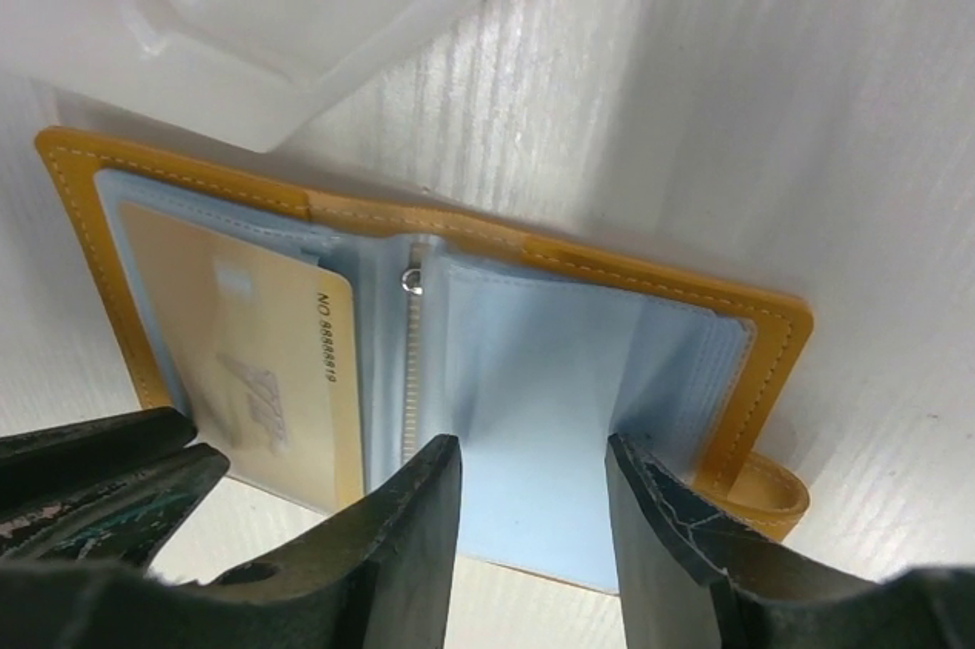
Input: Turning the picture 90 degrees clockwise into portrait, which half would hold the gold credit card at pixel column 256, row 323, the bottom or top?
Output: top
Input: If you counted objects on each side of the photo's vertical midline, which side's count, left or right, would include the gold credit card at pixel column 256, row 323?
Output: left
